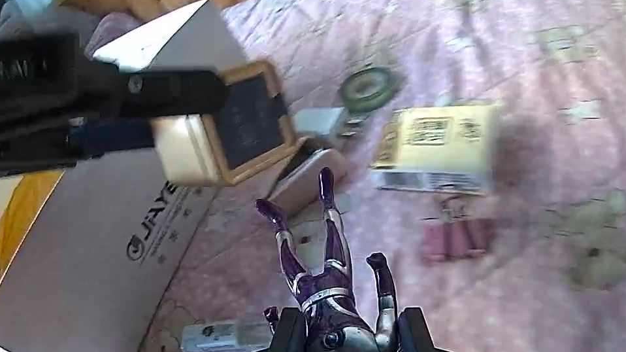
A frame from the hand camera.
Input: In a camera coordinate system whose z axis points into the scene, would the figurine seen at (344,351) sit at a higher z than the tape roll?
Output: no
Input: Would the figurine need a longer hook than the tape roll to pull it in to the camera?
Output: no
